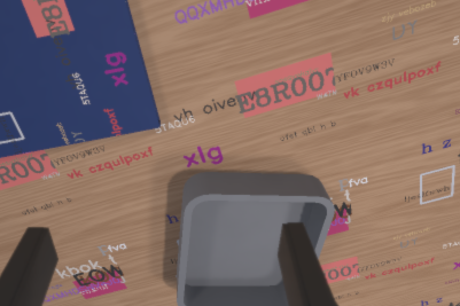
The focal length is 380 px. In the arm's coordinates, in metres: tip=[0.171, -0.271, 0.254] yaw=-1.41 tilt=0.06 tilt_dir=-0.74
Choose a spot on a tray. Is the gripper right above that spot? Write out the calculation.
Tray: pixel (243, 237)
Going straight down, the gripper lands at: (169, 48)
Gap right in the image ≈ 0.068 m
Gap up in the image ≈ -0.206 m
Image right, in the arm's axes = (cos(yaw), sin(yaw)) = (cos(-1.41), sin(-1.41)) = (0.160, -0.987)
Image up, in the arm's axes = (-sin(yaw), cos(yaw)) = (0.987, 0.160)
Move = gap right × image right + gap up × image up = 0.068 × (0.160, -0.987) + (-0.206) × (0.987, 0.160) = (-0.192, -0.100) m
Goal = tip + move = (0.171, -0.271) + (-0.192, -0.100) = (-0.021, -0.371) m
Length of the move = √((-0.192)² + (-0.100)²) = 0.216 m
Lined up (within 0.02 m)? 0.216 ≥ 0.02, so no
